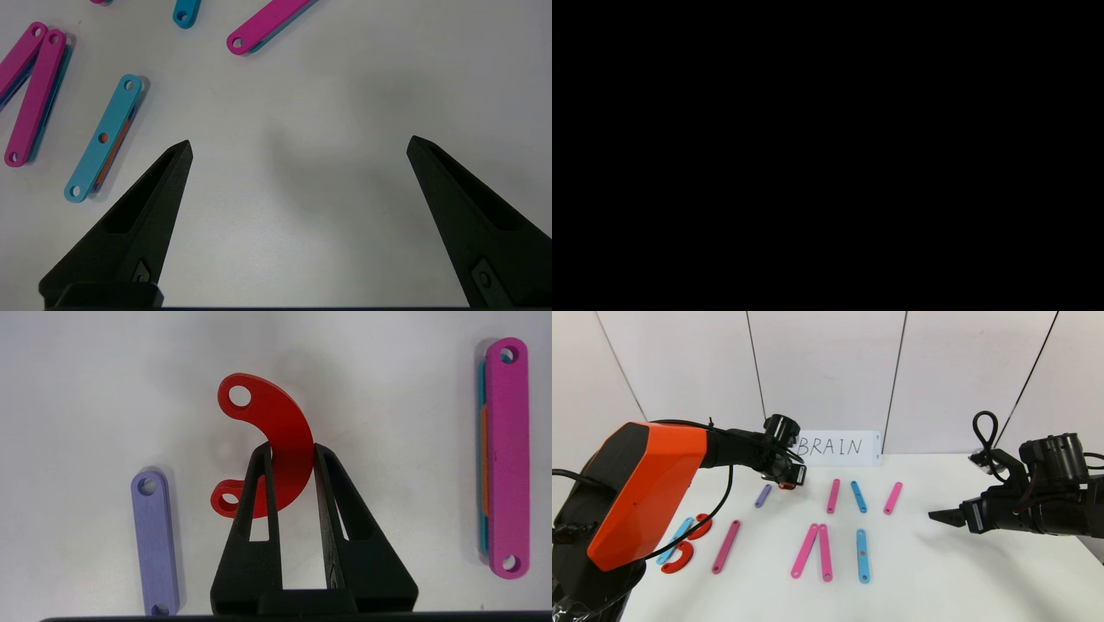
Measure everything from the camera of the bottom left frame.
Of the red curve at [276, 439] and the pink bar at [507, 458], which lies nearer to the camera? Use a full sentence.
Of the pink bar at [507, 458] and the red curve at [276, 439], the one nearer the lens is the red curve.
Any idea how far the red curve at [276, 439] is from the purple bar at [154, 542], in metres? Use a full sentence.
The purple bar at [154, 542] lies at a distance from the red curve at [276, 439] of about 0.093 metres.
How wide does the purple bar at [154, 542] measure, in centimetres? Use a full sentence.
In reality, the purple bar at [154, 542] is 2.0 centimetres wide.
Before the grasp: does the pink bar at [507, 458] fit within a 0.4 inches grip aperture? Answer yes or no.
No
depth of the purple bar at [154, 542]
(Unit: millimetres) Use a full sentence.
Relative to the camera, the purple bar at [154, 542] sits at a depth of 156 millimetres.
